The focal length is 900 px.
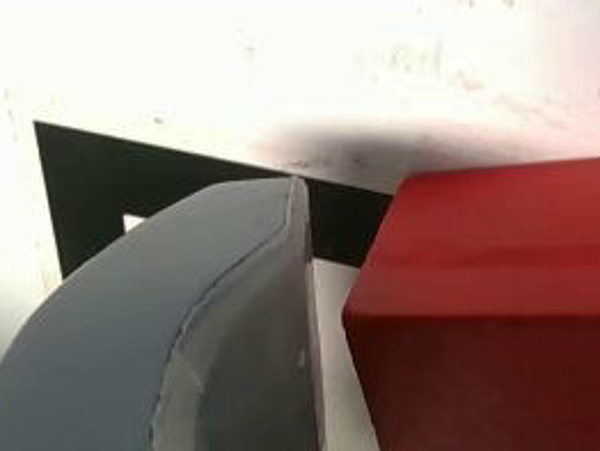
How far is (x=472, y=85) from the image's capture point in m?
0.14

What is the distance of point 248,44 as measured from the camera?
154 mm

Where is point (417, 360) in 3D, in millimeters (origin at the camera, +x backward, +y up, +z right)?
(-123, -19, 16)

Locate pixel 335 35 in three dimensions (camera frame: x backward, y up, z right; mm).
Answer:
(-147, 31, 6)

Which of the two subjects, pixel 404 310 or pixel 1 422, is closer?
pixel 1 422

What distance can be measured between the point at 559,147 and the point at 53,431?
96mm

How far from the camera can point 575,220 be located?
0.13 m

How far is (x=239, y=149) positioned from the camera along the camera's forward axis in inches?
6.57

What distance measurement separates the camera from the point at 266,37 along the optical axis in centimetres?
15.2

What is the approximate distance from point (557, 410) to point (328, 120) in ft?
0.21

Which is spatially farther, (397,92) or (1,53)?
(1,53)

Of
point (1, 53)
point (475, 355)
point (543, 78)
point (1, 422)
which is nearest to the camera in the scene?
point (1, 422)

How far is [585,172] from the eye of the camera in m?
0.14

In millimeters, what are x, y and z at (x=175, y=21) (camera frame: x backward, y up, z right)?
(-156, 35, -21)

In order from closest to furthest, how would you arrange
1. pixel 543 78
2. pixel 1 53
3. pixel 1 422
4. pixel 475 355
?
pixel 1 422, pixel 475 355, pixel 543 78, pixel 1 53

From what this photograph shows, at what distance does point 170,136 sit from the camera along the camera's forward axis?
0.17m

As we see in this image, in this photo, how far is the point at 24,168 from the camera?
7.42 inches

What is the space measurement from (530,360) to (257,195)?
0.136 feet

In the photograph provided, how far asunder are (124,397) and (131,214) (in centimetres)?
10.6

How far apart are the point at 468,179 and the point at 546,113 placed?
0.02m

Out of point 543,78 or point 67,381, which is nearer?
point 67,381

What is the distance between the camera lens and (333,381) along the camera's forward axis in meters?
0.19
